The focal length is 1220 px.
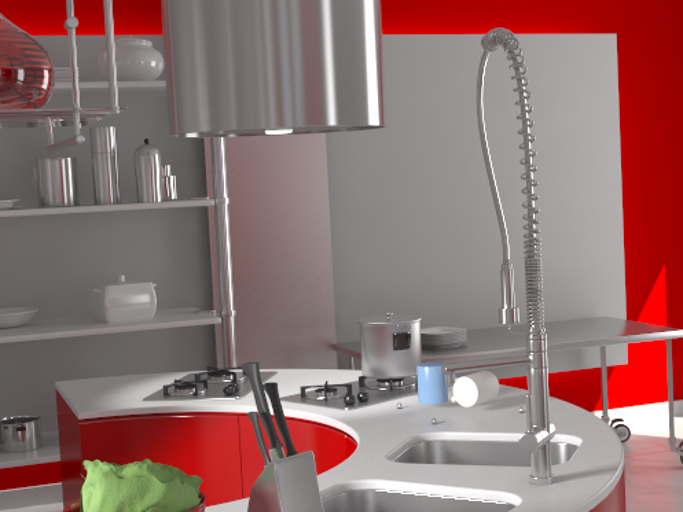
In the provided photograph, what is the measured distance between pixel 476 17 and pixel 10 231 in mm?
2709

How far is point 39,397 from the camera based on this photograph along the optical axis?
5.62m

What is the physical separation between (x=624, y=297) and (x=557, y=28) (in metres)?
1.54

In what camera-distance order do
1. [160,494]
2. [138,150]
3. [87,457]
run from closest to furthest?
[160,494], [87,457], [138,150]

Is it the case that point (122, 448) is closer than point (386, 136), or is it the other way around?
point (122, 448)

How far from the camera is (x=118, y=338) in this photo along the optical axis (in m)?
5.72

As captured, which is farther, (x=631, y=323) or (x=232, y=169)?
(x=631, y=323)

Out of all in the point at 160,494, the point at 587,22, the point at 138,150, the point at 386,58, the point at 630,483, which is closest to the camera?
the point at 160,494

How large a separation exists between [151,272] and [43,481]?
1159 millimetres

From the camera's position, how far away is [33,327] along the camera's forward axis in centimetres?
528

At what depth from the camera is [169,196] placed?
5433mm

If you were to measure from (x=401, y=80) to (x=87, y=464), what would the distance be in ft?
14.4

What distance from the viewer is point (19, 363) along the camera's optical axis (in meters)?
5.58

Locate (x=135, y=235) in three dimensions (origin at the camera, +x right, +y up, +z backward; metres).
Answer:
(-0.96, 0.10, -5.72)

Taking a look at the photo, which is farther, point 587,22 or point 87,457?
point 587,22

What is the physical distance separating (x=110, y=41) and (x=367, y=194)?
14.3 feet

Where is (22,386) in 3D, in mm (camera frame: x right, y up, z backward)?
(-1441, -591, -5596)

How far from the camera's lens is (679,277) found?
707 cm

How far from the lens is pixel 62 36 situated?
5.58 metres

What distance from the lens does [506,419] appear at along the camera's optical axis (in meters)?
3.06

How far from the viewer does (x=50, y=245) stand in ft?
18.4

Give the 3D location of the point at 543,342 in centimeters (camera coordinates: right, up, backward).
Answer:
(40, -17, -240)

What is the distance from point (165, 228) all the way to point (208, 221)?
0.20m
